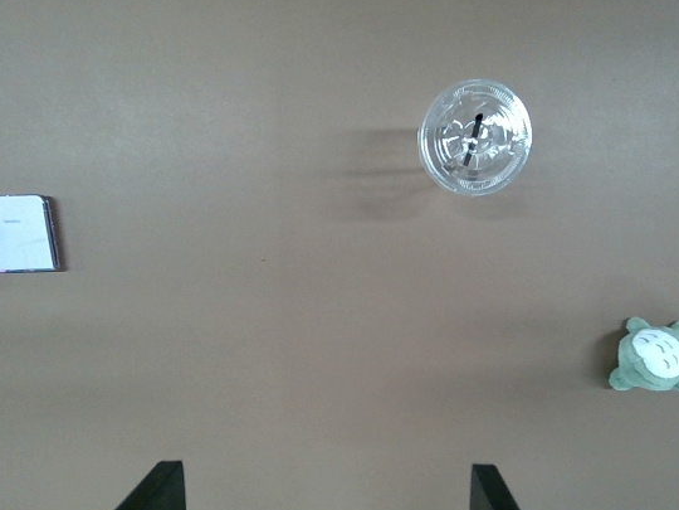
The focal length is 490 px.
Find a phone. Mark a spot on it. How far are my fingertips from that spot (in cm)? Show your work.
Where the fingertips would meet: at (333, 476), depth ≈ 16.4 cm
Phone: at (18, 233), depth ≈ 54.5 cm
Ahead = object depth − fingertip depth = 54.5 − 16.4 = 38.1 cm
Right of the fingertips ≈ -38.2 cm
Down from the fingertips ≈ -13.4 cm
Straight-line distance = √(ahead² + right² + down²) = √(38.1² + (-38.2)² + (-13.4)²) = 55.6 cm
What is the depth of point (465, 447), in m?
0.64
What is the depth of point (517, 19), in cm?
53.5
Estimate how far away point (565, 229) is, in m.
0.58
